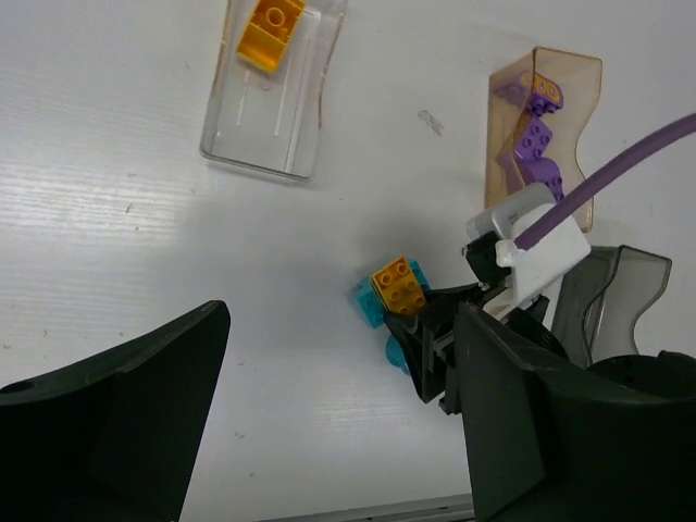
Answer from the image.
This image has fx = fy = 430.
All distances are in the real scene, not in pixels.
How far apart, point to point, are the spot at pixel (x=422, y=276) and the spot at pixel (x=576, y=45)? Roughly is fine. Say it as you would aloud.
three hundred twenty millimetres
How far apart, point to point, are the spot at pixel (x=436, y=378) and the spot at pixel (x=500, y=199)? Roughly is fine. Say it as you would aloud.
two hundred twenty millimetres
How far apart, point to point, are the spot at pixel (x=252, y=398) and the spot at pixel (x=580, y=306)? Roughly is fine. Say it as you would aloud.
three hundred forty-nine millimetres
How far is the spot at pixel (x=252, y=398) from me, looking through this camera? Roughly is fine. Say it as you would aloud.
three hundred seventy-four millimetres
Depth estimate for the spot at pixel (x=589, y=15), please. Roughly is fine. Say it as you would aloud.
four hundred fifty-nine millimetres
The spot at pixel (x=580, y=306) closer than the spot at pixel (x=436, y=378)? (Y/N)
N
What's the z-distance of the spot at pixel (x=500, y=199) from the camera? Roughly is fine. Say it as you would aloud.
four hundred twenty-five millimetres
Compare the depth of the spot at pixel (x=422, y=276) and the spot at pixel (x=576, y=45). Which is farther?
the spot at pixel (x=576, y=45)
